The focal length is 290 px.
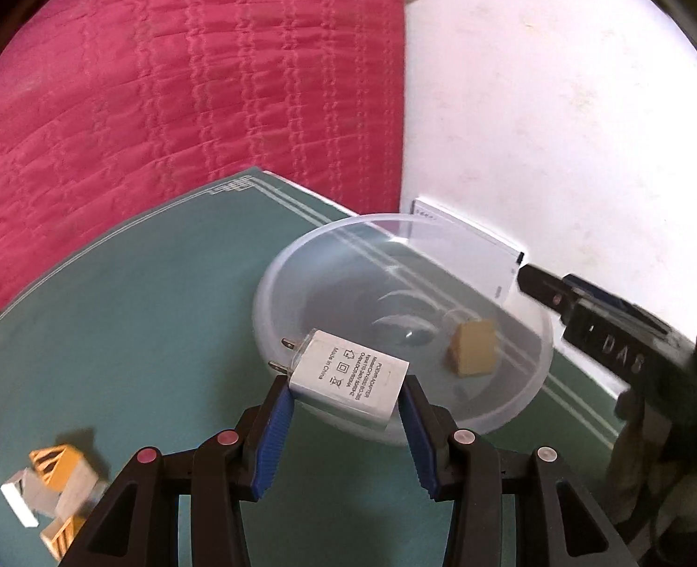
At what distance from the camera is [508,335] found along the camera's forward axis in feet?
0.692

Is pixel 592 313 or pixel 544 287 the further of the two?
pixel 544 287

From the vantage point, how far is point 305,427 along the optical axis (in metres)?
0.159

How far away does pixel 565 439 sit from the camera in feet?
0.450

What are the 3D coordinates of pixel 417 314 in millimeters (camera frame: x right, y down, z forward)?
(56, 24, 228)

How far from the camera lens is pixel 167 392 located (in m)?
0.171

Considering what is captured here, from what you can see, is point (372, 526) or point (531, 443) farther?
point (531, 443)

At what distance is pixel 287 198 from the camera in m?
0.407

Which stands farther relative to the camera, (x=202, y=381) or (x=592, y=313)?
(x=202, y=381)

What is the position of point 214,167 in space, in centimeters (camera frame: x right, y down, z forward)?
(-27.1, -24.2, 51.1)

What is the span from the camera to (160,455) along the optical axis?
0.059m

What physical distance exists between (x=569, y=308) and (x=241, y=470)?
151 millimetres

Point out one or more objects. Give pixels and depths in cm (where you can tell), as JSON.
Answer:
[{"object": "red quilted bed", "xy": [183, 95], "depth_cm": 39.0}, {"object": "white power adapter", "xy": [347, 376], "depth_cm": 10.5}, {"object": "clear plastic bowl", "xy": [272, 282]}, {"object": "small wooden block", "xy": [473, 348], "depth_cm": 18.1}, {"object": "green table", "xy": [137, 306], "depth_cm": 24.0}]

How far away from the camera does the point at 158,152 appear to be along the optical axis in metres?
0.417

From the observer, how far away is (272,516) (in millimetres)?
115

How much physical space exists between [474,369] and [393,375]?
0.107 metres

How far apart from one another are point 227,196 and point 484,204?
66.6 cm

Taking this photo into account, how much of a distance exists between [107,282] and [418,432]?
1.257 ft
